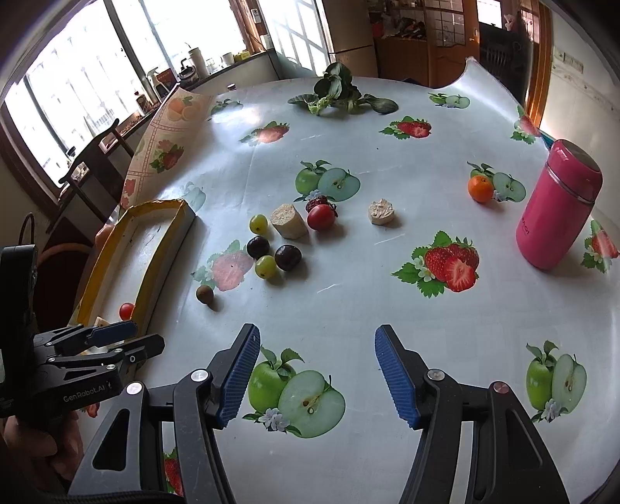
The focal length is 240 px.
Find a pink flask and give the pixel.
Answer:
(557, 209)

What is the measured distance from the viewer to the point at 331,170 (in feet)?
1.066

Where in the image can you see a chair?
(97, 155)

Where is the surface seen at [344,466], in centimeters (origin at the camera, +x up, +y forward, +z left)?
(-15.9, 14.0, -2.2)

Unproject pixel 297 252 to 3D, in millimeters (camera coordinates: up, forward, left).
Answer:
(15, 254, 20)

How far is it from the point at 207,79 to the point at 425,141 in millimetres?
1504

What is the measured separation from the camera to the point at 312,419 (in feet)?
0.559

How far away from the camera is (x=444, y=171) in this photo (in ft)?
0.932

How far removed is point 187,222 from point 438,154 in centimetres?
40.7

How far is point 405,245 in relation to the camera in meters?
0.243

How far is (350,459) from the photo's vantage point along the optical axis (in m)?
0.143

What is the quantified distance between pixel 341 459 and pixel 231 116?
0.609 metres

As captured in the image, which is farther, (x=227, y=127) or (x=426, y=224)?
(x=227, y=127)

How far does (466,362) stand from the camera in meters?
0.162

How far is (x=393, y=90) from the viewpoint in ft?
1.299

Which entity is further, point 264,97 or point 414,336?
point 264,97

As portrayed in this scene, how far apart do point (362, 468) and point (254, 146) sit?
47.0 centimetres

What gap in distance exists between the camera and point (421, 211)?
26.1 centimetres

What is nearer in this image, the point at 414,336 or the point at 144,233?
the point at 414,336
